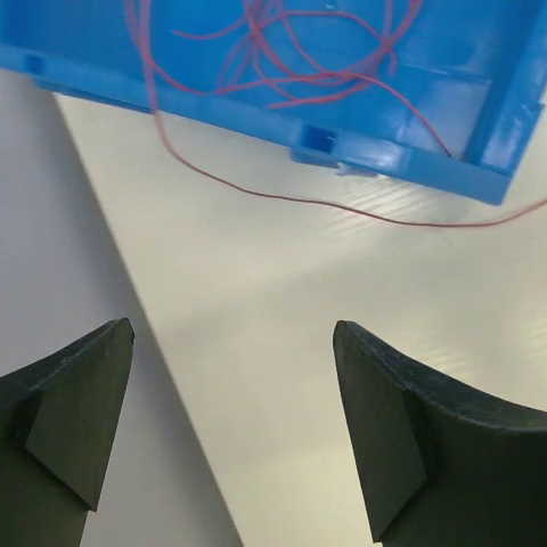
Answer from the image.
the blue bin seen at (478, 59) left-right relation to gripper:
Right.
the blue bin seen at (478, 59) axial distance ahead of gripper:
0.14 m.
